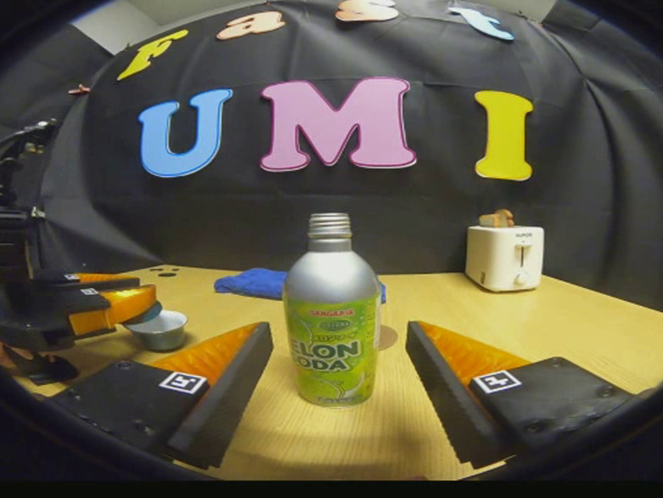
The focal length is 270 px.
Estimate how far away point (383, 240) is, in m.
0.652
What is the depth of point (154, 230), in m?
0.638
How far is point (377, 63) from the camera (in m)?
0.559
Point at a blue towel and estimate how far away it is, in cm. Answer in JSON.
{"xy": [256, 283], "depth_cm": 53.6}
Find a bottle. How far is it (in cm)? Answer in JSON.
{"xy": [332, 294], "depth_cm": 16.0}
